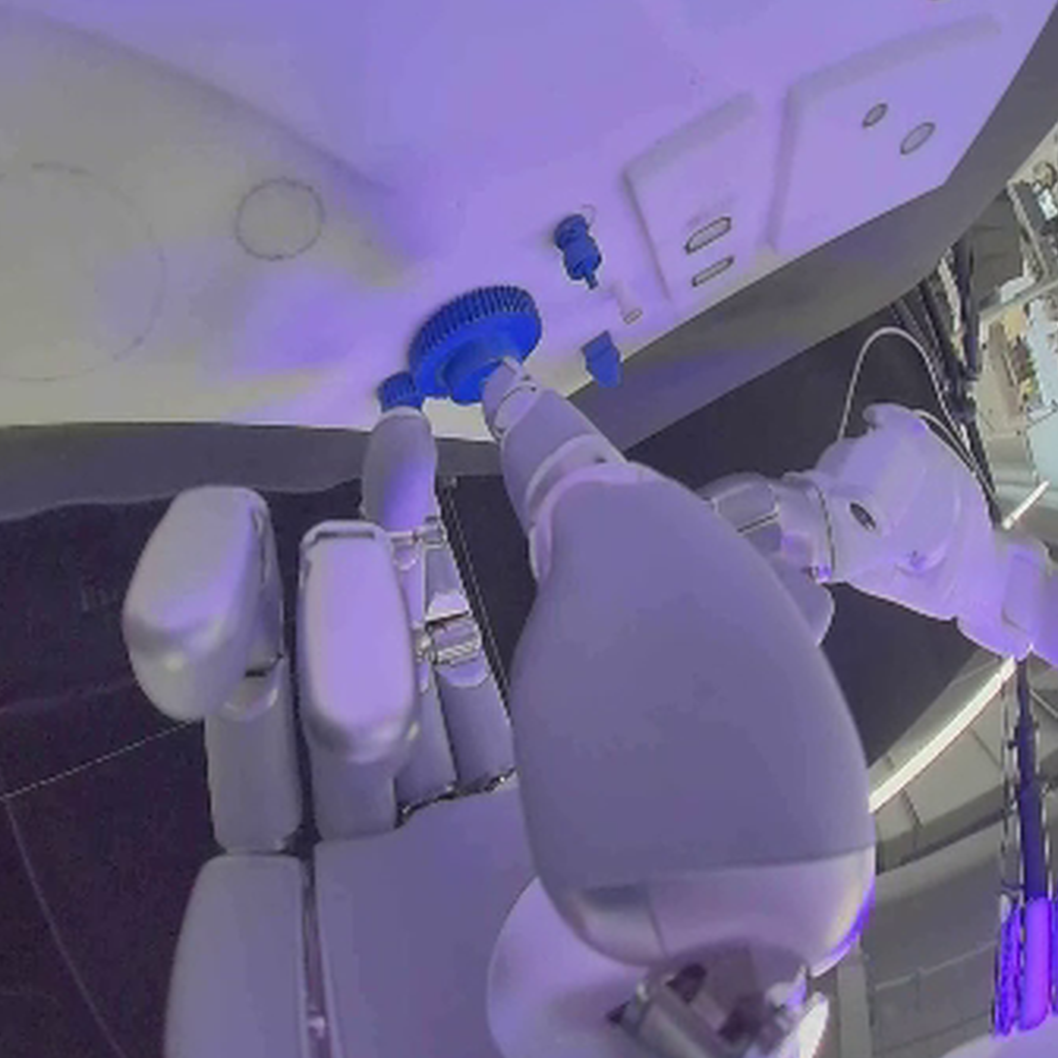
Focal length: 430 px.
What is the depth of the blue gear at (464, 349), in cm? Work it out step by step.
Physical span ≈ 5.5 cm
Opposite edges: (420, 387), (528, 295)
Apparent span = √((528 − 420)² + (387 − 295)²) = 142 px
Distance = focal length × physical span / apparent span = 430 × 5.5 / 142 = 16.7 cm
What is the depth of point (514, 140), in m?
0.10
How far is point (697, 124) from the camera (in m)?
0.11
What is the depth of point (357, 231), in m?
0.10
